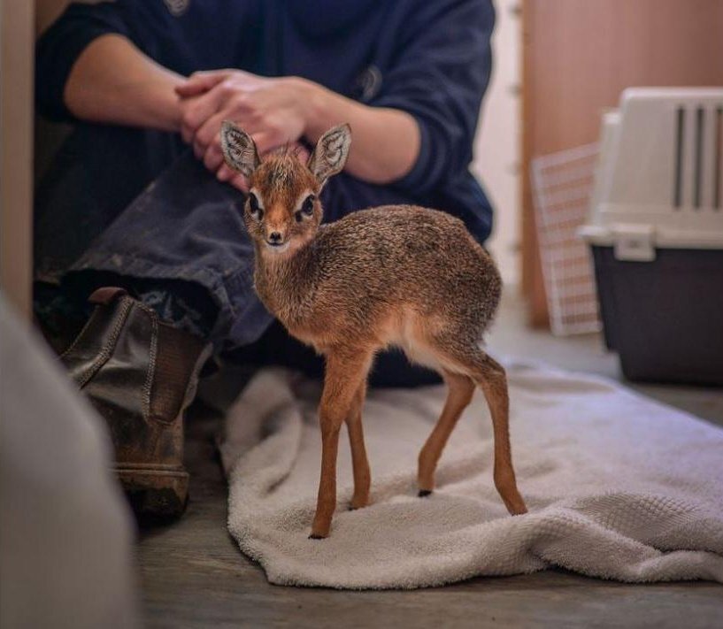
The white wire grid appears at a camera distance of 6.9 feet.
In the depth comparison of the denim jeans and the point at (x=527, y=174), the closer one is the denim jeans.
Looking at the point at (x=651, y=160) and the baby antelope located at (x=373, y=302), the one further back is the point at (x=651, y=160).
The distance from the camera to the leather boot located at (x=140, y=395) is 3.8 feet.
Straight-line distance, the leather boot located at (x=140, y=395) to the denim jeans located at (x=206, y=265): 0.4 feet.
In this image, the depth of the point at (x=403, y=110) is roughly 4.2 feet.
From the viewpoint of this photo, the point at (x=411, y=38) is 4.3 feet away.
